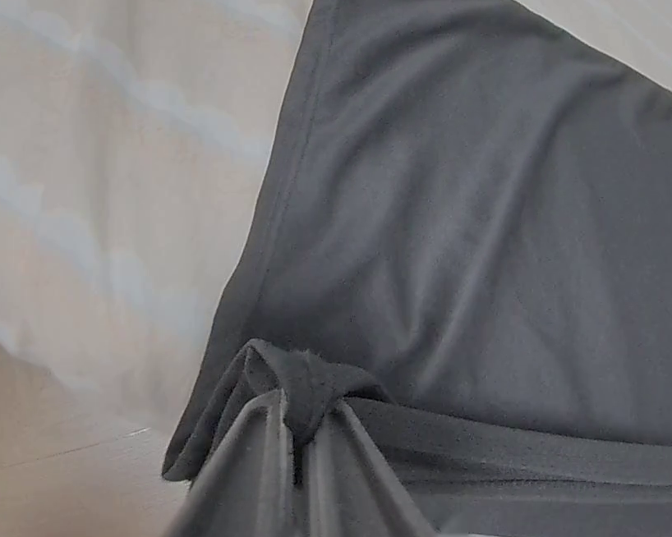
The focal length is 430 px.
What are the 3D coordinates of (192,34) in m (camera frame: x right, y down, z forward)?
(-0.072, -0.117, 0.186)

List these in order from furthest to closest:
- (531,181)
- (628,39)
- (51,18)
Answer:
(628,39) > (531,181) > (51,18)

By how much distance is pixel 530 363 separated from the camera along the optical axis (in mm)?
196

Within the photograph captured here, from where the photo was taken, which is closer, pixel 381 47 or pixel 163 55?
pixel 163 55

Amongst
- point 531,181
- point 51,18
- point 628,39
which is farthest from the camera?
point 628,39

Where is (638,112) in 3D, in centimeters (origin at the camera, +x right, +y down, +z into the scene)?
(24.1, -11.0, 28.2)

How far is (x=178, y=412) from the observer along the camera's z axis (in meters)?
0.176

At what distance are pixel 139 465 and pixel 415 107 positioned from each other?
548 mm

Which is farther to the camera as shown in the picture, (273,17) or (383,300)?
(273,17)

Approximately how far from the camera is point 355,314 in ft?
0.573

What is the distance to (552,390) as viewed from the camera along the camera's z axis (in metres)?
0.198

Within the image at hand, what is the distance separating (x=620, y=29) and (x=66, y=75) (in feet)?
1.471

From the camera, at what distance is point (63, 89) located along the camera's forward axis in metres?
0.157

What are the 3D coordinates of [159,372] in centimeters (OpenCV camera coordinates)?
(-7.1, 4.4, 16.7)

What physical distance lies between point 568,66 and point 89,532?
2.346 feet

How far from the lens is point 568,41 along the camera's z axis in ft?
0.873

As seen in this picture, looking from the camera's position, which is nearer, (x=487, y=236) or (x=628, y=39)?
(x=487, y=236)

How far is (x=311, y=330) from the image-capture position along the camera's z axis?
16.9 centimetres

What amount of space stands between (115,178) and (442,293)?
0.485ft

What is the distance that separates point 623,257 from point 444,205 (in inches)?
5.25

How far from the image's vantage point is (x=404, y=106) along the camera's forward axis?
207 mm

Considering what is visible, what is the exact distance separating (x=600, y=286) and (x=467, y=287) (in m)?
0.096

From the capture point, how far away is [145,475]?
514mm
